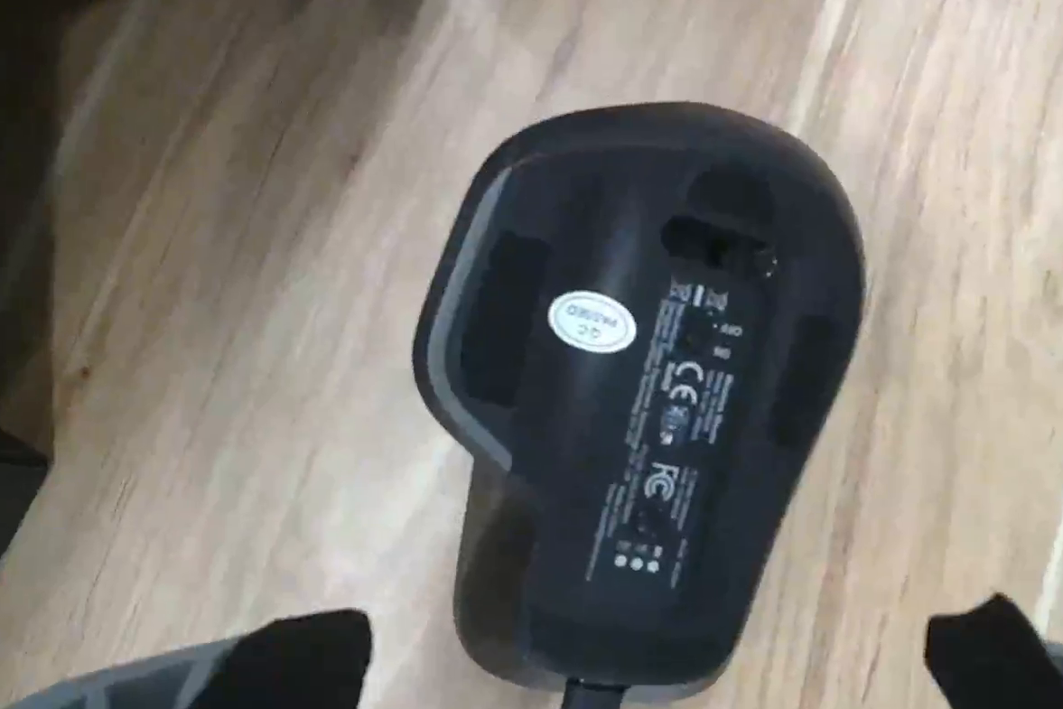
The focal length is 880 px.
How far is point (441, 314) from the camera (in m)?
0.149
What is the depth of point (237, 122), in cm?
20.7
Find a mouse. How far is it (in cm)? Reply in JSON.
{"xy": [629, 393], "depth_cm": 15.8}
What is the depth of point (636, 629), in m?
0.165
